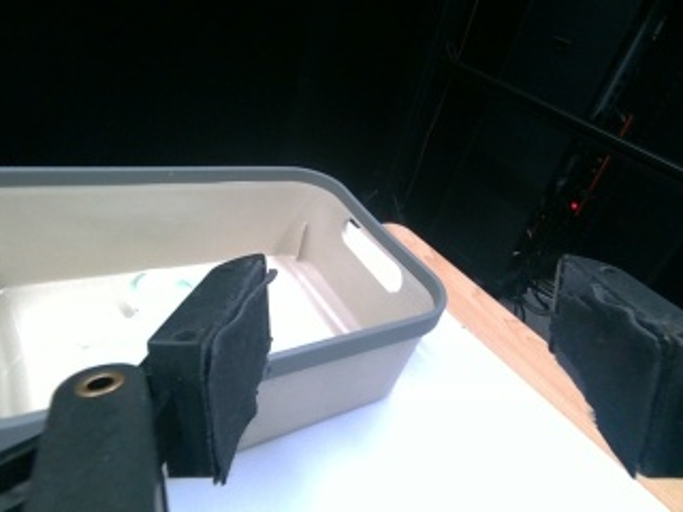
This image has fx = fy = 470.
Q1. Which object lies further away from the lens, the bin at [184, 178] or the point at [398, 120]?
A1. As for the bin at [184, 178] and the point at [398, 120], the farther away is the point at [398, 120].

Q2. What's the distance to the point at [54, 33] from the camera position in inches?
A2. In this image, the depth of the point at [54, 33] is roughly 34.1 inches.

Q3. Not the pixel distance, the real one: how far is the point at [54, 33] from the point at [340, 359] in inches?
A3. The point at [54, 33] and the point at [340, 359] sit about 36.4 inches from each other.

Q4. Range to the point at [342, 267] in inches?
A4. The camera is separated from the point at [342, 267] by 15.8 inches.

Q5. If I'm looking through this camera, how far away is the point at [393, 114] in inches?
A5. The distance from the camera to the point at [393, 114] comes out to 56.1 inches.

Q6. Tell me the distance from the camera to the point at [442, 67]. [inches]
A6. The range from the camera to the point at [442, 67] is 51.9 inches.

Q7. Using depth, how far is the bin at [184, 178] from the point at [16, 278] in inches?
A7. Going straight from the bin at [184, 178] to the point at [16, 278] covers 5.2 inches.

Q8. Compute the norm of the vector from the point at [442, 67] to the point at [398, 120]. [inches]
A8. The point at [398, 120] lies at a distance from the point at [442, 67] of about 7.9 inches.

